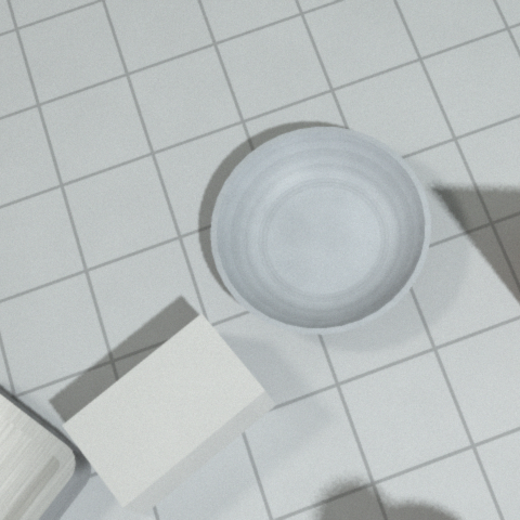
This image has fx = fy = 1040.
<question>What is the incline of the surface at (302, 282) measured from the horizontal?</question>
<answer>0 degrees.</answer>
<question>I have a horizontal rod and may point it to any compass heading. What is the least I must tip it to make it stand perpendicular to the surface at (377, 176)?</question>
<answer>50 degrees.</answer>
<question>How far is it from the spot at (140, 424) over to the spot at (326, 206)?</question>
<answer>5.7 inches.</answer>
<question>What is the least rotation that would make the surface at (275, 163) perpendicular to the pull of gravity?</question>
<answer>47 degrees.</answer>
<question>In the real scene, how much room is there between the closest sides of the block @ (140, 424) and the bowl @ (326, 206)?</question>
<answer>0.7 inches.</answer>
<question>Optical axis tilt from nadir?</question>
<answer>21 degrees.</answer>
